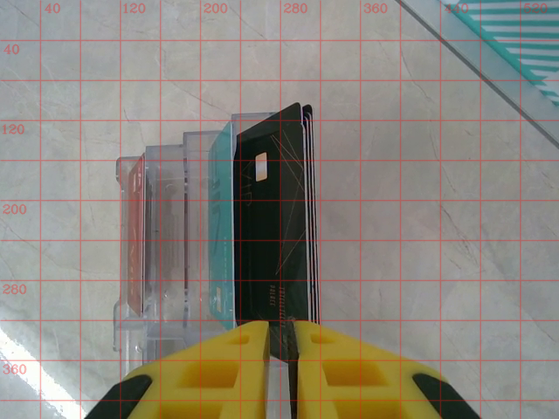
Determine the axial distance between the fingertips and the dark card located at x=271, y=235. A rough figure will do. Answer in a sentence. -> Along the tool axis, the dark card located at x=271, y=235 sits beyond the tool tip by 2 inches.
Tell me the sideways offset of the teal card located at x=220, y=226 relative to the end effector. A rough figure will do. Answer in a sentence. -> Lining my fingers up with the teal card located at x=220, y=226 takes a sideways move of 1 inch left.
